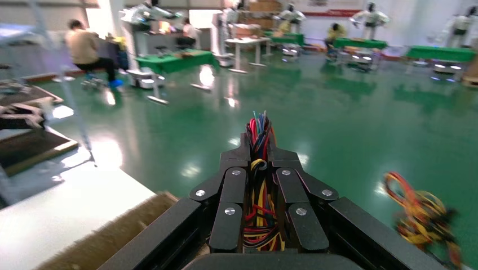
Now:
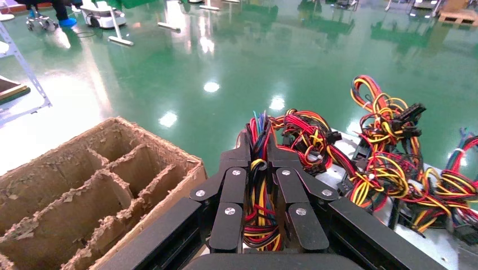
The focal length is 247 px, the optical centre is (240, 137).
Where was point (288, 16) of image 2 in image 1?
[311, 78]
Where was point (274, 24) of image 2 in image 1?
[297, 85]
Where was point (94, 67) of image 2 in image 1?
[132, 123]
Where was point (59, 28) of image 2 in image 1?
[107, 88]
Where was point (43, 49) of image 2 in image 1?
[91, 107]
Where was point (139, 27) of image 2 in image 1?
[175, 88]
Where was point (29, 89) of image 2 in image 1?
[77, 145]
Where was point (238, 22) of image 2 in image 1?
[264, 83]
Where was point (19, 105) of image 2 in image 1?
[68, 159]
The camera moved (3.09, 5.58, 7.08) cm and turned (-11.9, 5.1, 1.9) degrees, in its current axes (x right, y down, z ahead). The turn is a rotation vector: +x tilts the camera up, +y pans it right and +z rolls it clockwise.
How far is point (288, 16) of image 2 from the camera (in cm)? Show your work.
In image 1: (311, 78)
Lens distortion: small
Without the rotation = (311, 78) rotated by (11.9, -5.1, -1.9) degrees = (289, 20)
Disparity in y = 20 − 16 = 4 px, too small to triangulate
Depth by eye ≈ 484.3 cm
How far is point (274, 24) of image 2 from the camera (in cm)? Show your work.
In image 1: (297, 85)
Lens distortion: small
Without the rotation = (297, 85) rotated by (11.9, -5.1, -1.9) degrees = (275, 28)
Disparity in y = 28 − 24 = 4 px, too small to triangulate
Depth by eye ≈ 439.1 cm
